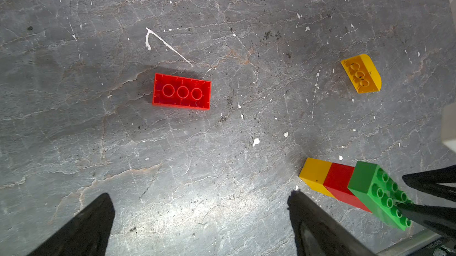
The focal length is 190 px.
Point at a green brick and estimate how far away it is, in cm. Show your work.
Pixel: (372, 186)
Endpoints: (368, 208), (394, 182)
Apparent size = √((394 - 368)² + (208 - 182)²) = 37 px
Actual size ≈ 3.5 cm
Distance from the camera = focal length · actual size / apparent size = 190 · 3.5 / 37 = 18.0 cm
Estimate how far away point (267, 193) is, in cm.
24.8
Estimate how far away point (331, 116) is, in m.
0.30
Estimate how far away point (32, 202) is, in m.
0.17
